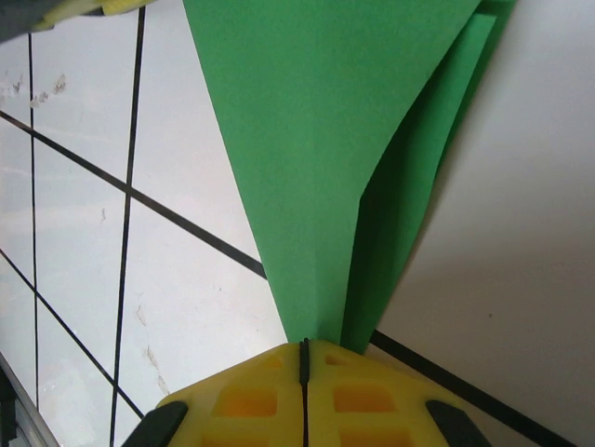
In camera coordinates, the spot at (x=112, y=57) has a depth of 140 millimetres.
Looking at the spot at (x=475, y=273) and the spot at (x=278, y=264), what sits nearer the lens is the spot at (x=475, y=273).
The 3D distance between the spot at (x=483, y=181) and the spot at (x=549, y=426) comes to 47 millimetres.
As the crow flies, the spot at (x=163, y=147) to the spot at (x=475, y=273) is 106 millimetres.
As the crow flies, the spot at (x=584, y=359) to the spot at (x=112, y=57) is 168 millimetres.
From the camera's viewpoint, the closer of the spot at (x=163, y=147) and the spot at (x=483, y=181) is the spot at (x=483, y=181).
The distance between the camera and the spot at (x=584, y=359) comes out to 63 millimetres.
